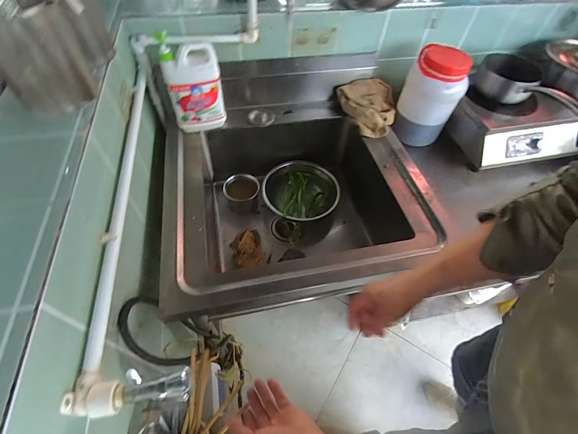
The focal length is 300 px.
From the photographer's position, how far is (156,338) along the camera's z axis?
29.63 inches

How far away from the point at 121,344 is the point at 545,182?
0.675 meters

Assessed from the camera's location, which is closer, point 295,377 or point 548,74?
point 548,74

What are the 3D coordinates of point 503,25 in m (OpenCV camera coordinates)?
(0.672, -0.599, 0.936)

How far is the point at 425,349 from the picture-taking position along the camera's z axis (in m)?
1.298

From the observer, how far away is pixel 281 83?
95.9cm

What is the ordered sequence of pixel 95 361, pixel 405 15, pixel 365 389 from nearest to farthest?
pixel 95 361
pixel 405 15
pixel 365 389

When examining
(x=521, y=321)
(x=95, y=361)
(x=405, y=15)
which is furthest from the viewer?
(x=405, y=15)

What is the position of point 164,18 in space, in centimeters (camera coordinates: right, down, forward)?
(-32.3, -51.5, 77.5)

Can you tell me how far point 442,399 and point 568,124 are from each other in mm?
1084

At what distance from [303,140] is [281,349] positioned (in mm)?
923

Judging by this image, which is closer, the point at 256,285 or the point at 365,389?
the point at 256,285

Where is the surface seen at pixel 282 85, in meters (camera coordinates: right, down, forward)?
(-0.020, -0.423, 0.962)

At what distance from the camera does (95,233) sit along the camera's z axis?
484mm

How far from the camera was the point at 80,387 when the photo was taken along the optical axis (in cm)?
36.8

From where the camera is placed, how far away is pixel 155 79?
2.786 ft

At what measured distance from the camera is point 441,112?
0.926 m

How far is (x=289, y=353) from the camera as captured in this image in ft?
4.429

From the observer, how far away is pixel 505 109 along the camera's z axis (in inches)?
36.01

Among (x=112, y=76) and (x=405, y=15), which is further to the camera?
(x=405, y=15)

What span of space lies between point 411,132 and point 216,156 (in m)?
0.674

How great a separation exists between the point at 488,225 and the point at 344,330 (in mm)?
1057

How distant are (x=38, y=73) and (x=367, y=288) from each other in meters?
0.631
